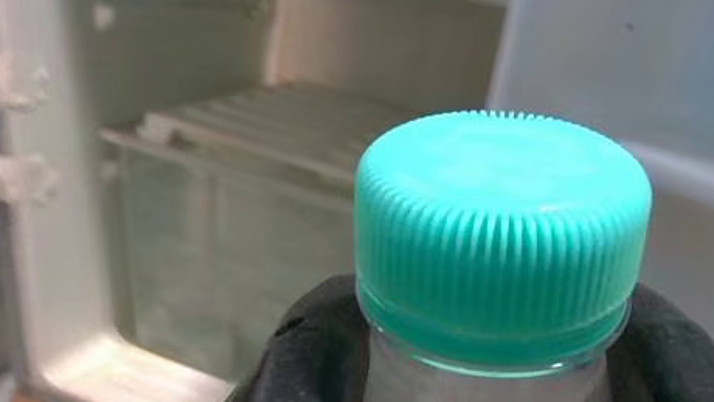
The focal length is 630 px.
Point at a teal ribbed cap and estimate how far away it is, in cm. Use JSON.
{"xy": [502, 224], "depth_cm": 6.0}
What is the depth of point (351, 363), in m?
0.070
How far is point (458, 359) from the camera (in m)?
0.067
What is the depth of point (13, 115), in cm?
46.1
